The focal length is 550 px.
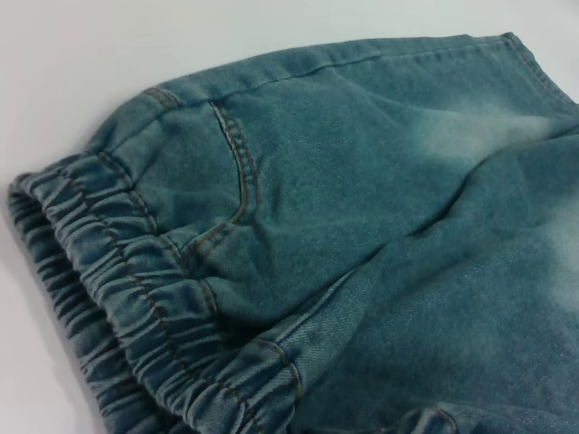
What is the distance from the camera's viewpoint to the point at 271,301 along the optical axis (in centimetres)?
21.8

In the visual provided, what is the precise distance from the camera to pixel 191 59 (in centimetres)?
29.6

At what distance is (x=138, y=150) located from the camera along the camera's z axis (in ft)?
0.764

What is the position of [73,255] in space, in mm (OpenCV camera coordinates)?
(-71, 12, 189)

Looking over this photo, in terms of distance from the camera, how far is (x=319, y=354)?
213 millimetres

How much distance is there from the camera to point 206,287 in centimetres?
20.4

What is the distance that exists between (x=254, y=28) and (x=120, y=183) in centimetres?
16.8

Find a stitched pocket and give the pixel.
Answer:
(231, 181)

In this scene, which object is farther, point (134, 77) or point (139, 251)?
point (134, 77)

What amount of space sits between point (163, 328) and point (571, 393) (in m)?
0.212

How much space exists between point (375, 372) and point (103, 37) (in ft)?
0.671

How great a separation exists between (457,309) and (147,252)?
15.0 centimetres

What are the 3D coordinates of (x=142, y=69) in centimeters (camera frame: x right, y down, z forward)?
(-7.0, -7.5, 27.5)

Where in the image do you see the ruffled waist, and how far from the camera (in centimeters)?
[109,306], 18.4 centimeters

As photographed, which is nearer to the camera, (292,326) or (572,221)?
(292,326)

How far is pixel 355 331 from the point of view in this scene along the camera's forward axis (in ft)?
0.761

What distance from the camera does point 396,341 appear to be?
24.0 centimetres

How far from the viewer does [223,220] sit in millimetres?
235

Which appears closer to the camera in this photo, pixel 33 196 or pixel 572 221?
pixel 33 196
